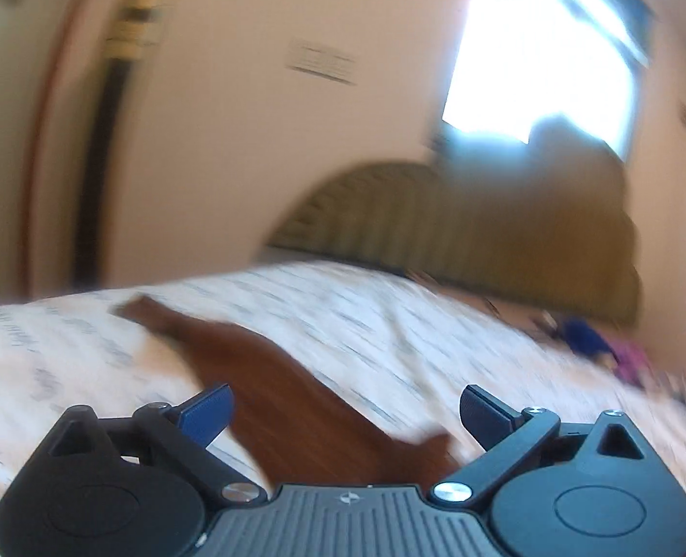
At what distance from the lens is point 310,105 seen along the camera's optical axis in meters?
0.859

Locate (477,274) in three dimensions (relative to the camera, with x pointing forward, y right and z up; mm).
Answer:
(1123, 435, 19)

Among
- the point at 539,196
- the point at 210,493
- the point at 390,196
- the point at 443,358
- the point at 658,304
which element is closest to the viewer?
the point at 210,493

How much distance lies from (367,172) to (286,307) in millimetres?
646

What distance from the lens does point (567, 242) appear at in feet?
3.931

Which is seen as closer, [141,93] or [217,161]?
[141,93]

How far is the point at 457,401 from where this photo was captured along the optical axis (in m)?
0.319

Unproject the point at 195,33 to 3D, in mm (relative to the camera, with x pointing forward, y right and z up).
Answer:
(695, -361, 614)

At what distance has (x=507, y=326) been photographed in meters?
0.572

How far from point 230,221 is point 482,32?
102.7 centimetres

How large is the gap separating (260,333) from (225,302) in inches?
2.54

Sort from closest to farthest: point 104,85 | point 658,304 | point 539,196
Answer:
point 104,85 < point 539,196 < point 658,304

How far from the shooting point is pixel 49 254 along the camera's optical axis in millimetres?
695

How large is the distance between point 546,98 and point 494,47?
0.284 metres

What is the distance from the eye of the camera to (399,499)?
2.26 inches

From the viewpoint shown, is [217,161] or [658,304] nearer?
[217,161]

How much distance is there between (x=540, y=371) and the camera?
452 mm

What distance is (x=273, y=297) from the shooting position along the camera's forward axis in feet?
1.313

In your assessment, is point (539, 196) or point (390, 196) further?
point (539, 196)

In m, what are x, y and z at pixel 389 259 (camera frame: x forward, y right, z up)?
(1.019, 0.129, 0.054)

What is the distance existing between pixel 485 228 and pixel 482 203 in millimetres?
80

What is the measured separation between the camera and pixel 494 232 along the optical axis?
109.2 centimetres

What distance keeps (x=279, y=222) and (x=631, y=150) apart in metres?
1.597
